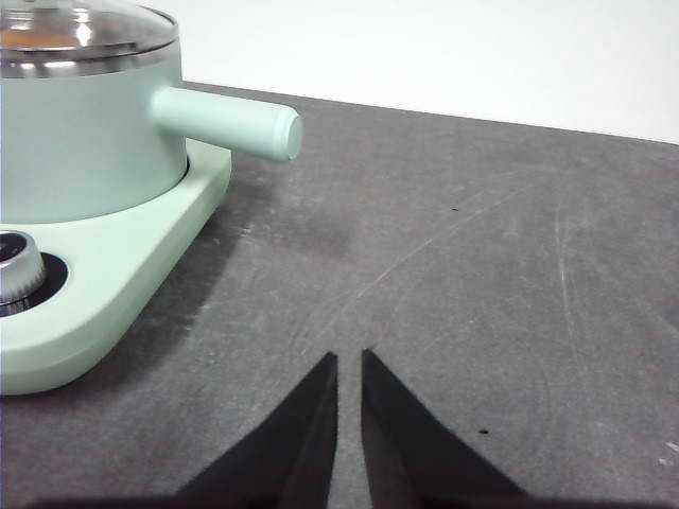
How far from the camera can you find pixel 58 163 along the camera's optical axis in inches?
9.98

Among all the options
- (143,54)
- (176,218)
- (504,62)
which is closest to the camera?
(143,54)

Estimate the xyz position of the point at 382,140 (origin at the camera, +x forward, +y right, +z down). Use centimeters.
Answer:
(58.9, 4.2, -13.9)

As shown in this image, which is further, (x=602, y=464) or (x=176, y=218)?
(x=176, y=218)

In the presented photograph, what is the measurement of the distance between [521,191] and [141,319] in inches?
15.18

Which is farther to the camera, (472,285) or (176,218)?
(472,285)

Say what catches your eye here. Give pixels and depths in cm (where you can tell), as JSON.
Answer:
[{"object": "steamer", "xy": [86, 139], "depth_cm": 25.4}, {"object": "potatoes", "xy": [23, 39]}, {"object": "handle", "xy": [228, 121], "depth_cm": 26.8}]

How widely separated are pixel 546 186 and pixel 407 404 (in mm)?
483

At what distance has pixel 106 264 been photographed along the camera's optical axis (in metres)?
0.24

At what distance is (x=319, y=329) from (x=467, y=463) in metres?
0.23

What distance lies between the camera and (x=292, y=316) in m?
0.31

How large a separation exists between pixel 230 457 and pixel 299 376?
7.70 inches

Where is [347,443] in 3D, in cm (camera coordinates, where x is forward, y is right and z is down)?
(23.6, 0.0, 9.4)

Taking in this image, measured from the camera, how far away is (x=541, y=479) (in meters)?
0.23

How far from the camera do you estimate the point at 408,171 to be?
0.52 meters

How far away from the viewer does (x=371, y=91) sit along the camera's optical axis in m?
0.69

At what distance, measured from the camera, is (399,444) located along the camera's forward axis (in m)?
0.08

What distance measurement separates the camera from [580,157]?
23.72 inches
